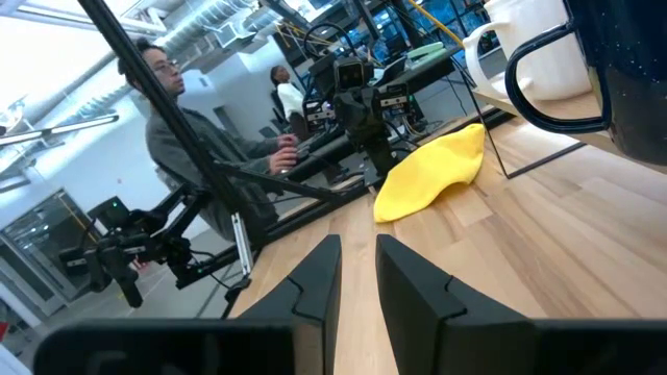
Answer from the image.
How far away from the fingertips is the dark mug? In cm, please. 13.8 cm
